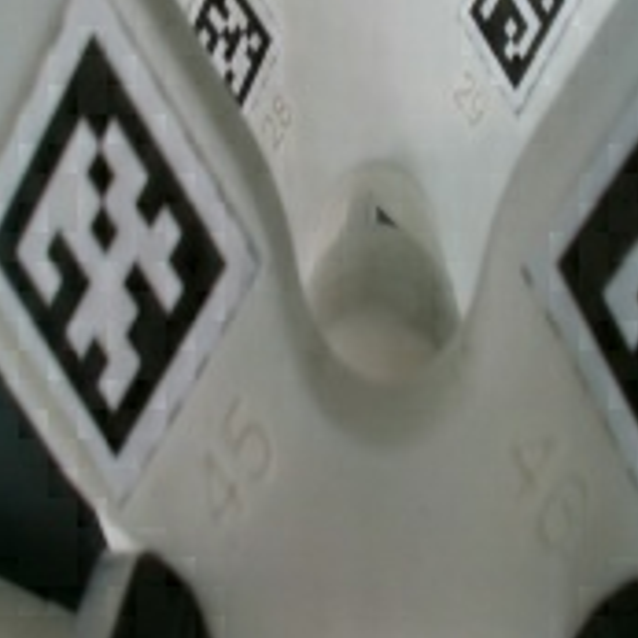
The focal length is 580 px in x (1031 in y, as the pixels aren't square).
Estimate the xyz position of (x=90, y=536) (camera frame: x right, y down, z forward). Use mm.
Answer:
(-83, 45, 220)

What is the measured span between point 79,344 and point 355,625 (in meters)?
0.037

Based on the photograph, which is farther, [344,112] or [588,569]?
[344,112]

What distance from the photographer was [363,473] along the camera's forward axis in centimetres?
6.9

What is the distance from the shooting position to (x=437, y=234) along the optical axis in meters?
0.180

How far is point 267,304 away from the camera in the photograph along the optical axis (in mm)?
64

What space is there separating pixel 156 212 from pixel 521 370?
0.040 metres

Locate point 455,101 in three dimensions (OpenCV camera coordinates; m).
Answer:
(0.042, -0.038, 0.177)

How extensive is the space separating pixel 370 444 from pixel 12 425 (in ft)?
0.619

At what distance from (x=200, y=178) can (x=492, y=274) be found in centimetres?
3.2

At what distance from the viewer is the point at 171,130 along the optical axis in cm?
5.9

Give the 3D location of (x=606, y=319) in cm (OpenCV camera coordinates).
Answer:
(3.0, 0.0, 6.0)

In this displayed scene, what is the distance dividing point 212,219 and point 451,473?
0.104 ft

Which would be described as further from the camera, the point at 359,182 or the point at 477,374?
the point at 359,182

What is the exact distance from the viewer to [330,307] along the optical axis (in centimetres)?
10.9

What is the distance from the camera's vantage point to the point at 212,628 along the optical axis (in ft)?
0.246

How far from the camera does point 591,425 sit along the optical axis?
0.210 ft

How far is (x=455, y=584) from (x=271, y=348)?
0.028 metres

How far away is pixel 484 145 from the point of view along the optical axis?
17.8cm

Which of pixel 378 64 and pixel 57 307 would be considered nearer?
pixel 57 307

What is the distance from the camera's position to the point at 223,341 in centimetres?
6.5
